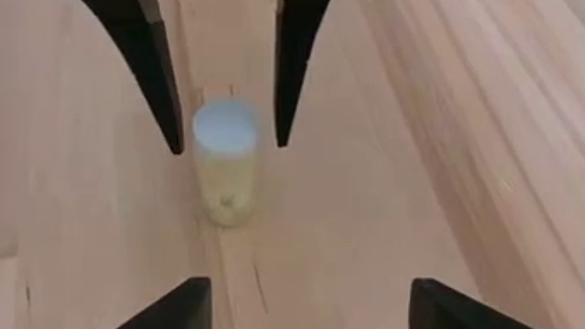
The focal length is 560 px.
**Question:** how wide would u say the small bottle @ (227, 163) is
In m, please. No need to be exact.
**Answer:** roughly 0.03 m

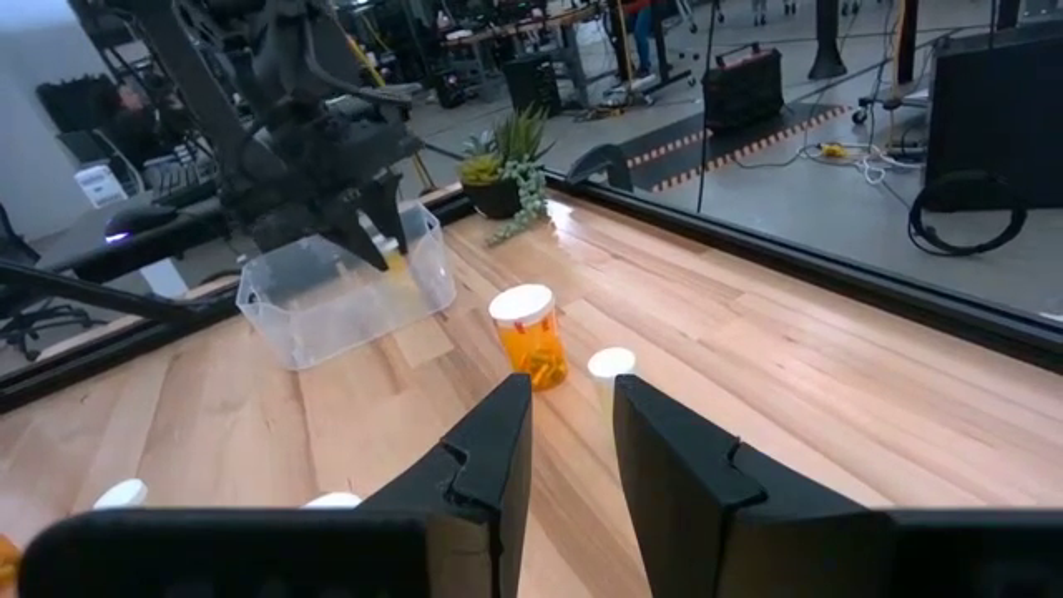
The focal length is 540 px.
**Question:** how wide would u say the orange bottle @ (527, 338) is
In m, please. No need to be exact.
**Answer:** roughly 0.04 m

